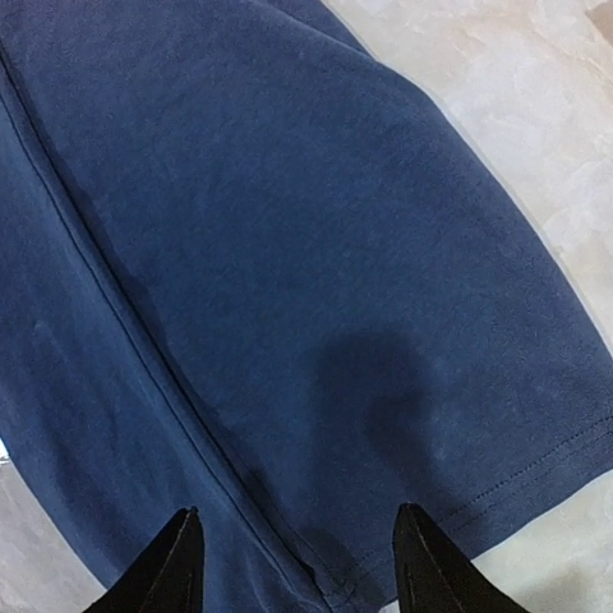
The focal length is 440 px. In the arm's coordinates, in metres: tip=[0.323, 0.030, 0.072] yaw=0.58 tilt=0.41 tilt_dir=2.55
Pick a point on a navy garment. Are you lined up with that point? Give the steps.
Navy garment: at (242, 290)
Where the gripper would land: (324, 435)
Gap right in the picture: about -0.029 m
Gap up in the picture: about 0.055 m
Picture right, in the arm's axes = (cos(yaw), sin(yaw)) = (cos(0.58), sin(0.58)) = (0.836, 0.548)
Picture up, in the arm's axes = (-sin(yaw), cos(yaw)) = (-0.548, 0.836)
Move = gap right * picture right + gap up * picture up = -0.029 * (0.836, 0.548) + 0.055 * (-0.548, 0.836) = (-0.054, 0.030) m
New position = tip + move = (0.323, 0.030) + (-0.054, 0.030) = (0.269, 0.060) m
Distance to move = sqrt((-0.054)^2 + 0.030^2) = 0.062 m
Lined up (within 0.02 m)? 0.062 >= 0.02, so no
